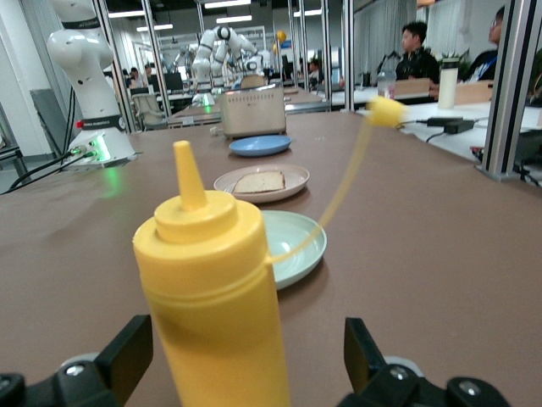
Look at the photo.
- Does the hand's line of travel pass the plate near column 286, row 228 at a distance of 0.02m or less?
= no
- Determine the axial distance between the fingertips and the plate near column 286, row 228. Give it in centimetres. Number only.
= 32.1
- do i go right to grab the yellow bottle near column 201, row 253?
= no
